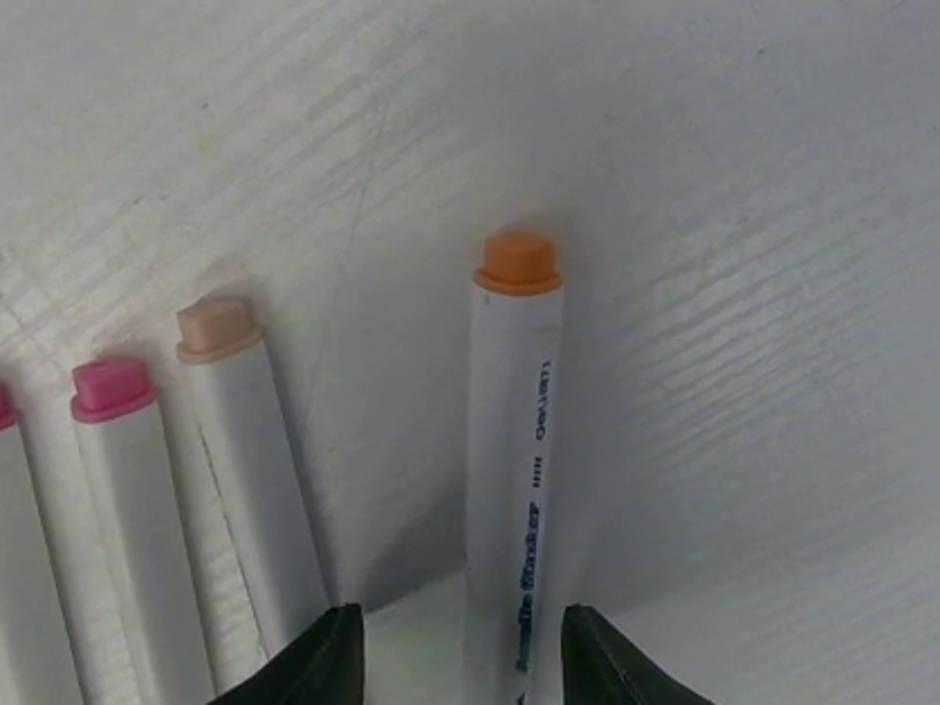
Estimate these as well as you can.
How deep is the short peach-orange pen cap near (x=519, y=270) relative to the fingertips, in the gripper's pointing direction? 22 mm.
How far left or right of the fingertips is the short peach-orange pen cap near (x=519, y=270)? Right by 9 mm.
